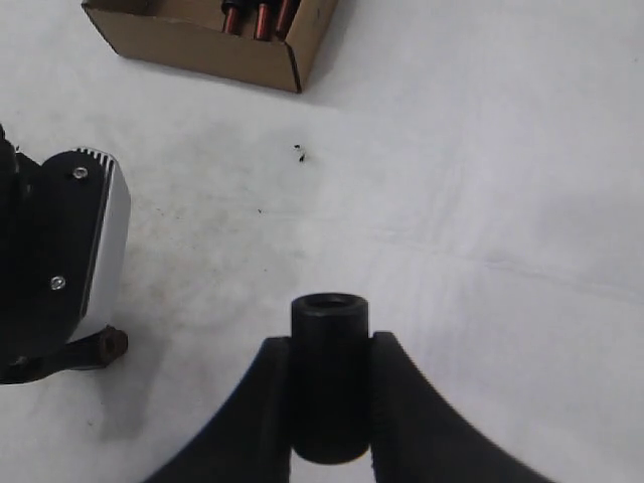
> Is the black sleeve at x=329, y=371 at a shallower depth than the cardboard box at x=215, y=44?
yes
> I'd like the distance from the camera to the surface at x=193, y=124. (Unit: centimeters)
33.0 cm
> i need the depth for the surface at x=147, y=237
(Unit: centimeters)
30.9 cm
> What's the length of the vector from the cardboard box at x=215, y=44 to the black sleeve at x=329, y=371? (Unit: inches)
10.1 in
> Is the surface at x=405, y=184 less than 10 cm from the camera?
no
